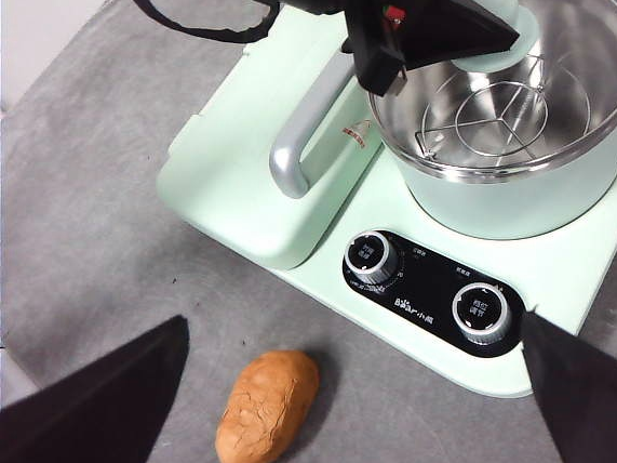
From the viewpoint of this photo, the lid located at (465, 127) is 31.0 centimeters away.
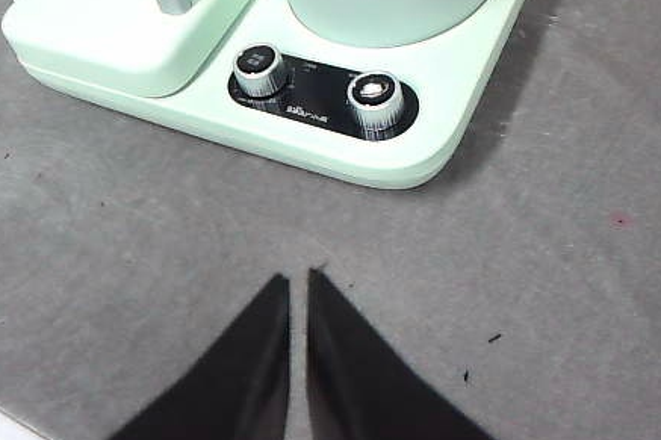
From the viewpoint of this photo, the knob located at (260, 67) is 44.4 centimeters away.
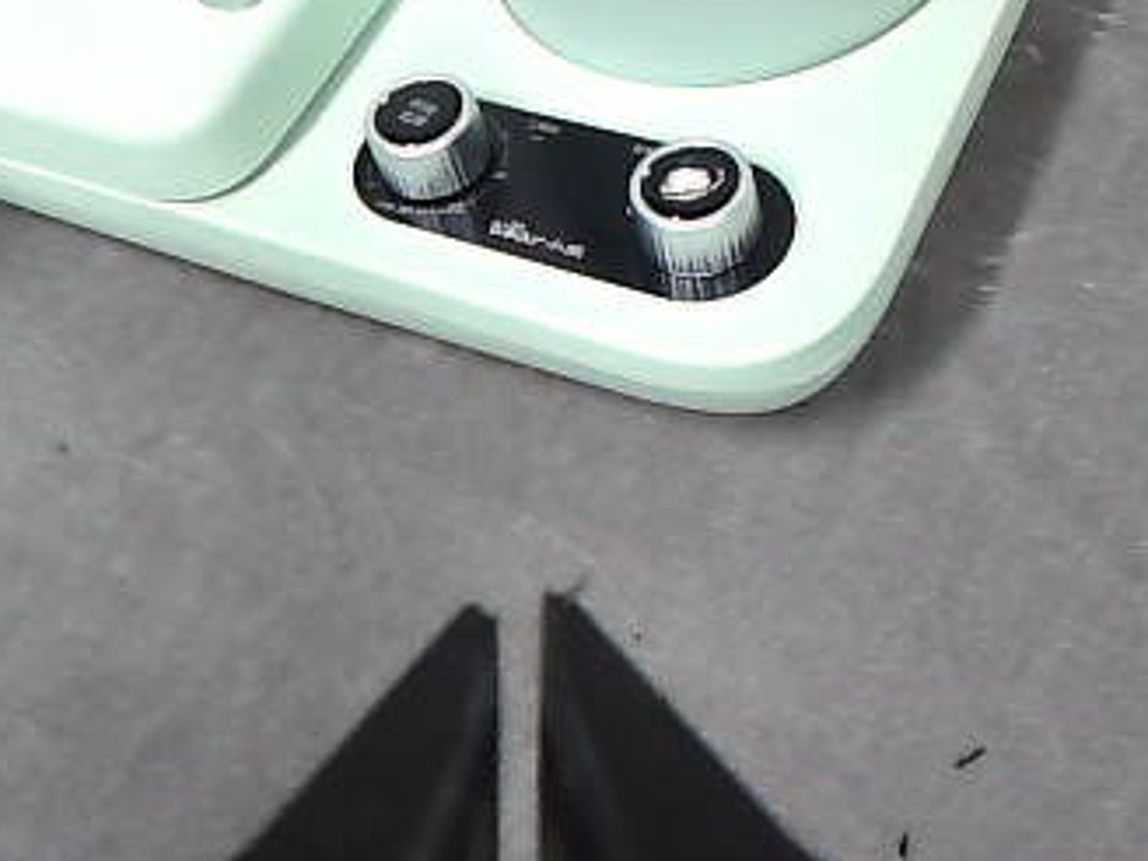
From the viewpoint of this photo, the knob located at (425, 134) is 44.3 centimeters away.
